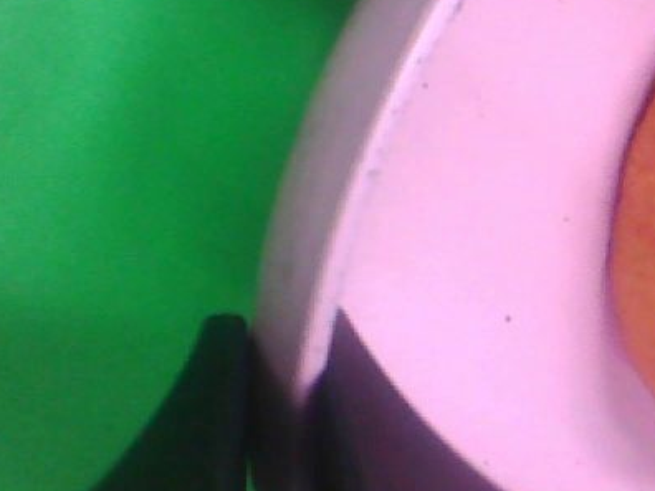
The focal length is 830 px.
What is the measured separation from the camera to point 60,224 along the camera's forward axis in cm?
20.8

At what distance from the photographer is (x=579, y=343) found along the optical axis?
163 mm

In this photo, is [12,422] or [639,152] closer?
[639,152]

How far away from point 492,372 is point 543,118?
4.5cm

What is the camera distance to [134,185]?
218 mm

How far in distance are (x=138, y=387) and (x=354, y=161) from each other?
17.1cm

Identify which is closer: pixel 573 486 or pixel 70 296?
pixel 573 486

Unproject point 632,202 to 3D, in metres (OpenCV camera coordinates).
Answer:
(0.056, -0.008, 0.160)

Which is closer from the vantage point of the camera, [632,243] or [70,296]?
[632,243]

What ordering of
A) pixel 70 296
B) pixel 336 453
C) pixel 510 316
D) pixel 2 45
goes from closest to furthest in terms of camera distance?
pixel 336 453
pixel 510 316
pixel 2 45
pixel 70 296

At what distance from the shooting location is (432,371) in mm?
142

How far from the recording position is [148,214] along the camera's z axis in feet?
0.73

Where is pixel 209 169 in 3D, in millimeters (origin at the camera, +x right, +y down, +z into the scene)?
(-33, -21, 232)

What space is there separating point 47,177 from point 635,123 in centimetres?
13.4

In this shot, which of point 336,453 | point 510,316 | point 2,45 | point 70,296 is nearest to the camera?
point 336,453

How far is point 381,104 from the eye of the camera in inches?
3.45

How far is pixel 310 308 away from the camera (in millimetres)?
93

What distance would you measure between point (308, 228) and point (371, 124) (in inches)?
0.59

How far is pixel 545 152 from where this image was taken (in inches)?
5.83

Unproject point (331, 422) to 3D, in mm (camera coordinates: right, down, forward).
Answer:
(0, 18, 88)

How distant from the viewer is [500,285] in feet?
0.49

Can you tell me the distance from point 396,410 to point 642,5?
9.4cm

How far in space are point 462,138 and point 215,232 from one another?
0.396ft
